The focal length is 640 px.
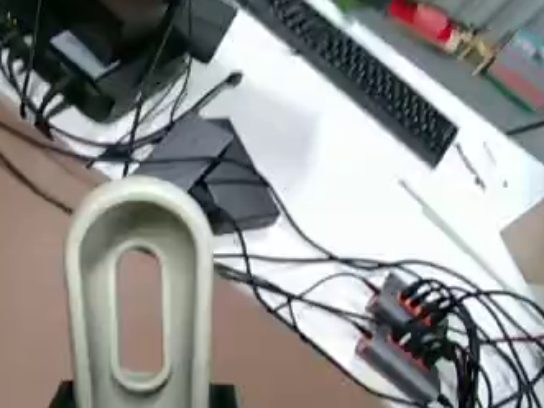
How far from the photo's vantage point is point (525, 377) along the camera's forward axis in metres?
0.840

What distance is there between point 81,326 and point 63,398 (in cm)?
2.0

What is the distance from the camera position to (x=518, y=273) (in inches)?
38.57

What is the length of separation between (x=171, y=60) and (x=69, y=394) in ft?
2.308

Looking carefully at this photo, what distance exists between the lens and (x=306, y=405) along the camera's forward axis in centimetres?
64.7

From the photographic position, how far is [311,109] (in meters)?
0.970

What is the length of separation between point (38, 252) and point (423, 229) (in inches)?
21.61

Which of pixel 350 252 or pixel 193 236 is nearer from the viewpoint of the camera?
pixel 193 236

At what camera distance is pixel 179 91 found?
0.842m

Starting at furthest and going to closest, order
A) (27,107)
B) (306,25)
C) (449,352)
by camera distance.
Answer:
(306,25) > (449,352) > (27,107)

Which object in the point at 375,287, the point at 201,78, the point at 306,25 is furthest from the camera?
the point at 306,25

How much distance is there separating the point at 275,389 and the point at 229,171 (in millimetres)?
251

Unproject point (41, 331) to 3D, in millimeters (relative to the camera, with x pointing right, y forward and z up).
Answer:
(-204, 544, -114)

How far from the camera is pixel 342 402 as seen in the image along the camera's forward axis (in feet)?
2.206

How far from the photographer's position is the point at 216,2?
998 millimetres

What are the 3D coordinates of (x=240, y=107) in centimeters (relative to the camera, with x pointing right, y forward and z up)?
(-4.5, 88.5, 13.3)

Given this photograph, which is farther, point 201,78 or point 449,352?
point 201,78

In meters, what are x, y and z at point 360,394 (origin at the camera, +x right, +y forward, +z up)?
(0.092, 0.691, -0.201)

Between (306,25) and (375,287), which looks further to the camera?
(306,25)

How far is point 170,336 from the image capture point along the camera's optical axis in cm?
13.7

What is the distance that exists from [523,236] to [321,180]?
12.95 inches

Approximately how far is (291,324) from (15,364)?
30.2 centimetres

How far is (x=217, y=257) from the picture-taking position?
702mm
